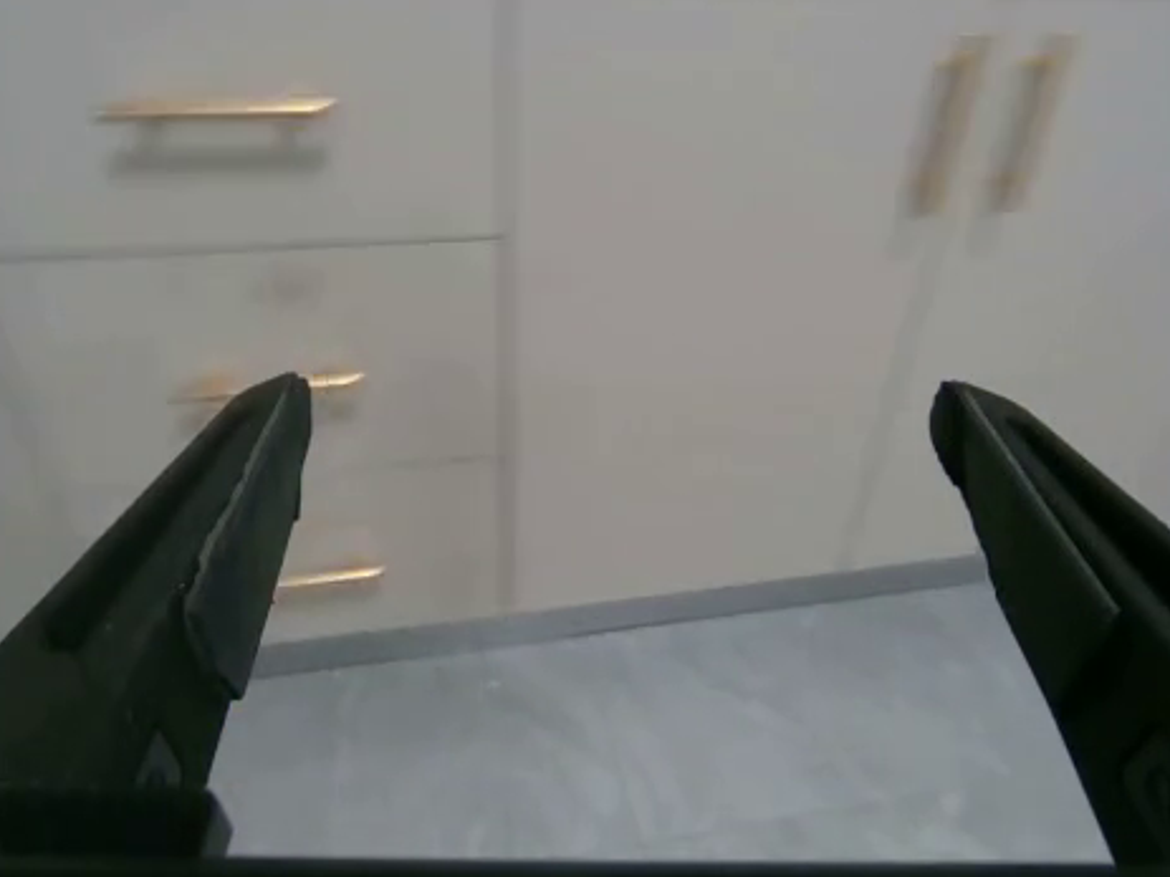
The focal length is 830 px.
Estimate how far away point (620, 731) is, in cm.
94.8
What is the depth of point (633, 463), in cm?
85.2
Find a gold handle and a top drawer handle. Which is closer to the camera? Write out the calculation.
Gold handle: pixel (1044, 69), depth ≈ 67.8 cm
Top drawer handle: pixel (299, 107), depth ≈ 58.2 cm
Compare the depths: 58.2 < 67.8
Closer to the camera: top drawer handle
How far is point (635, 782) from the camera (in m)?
0.901
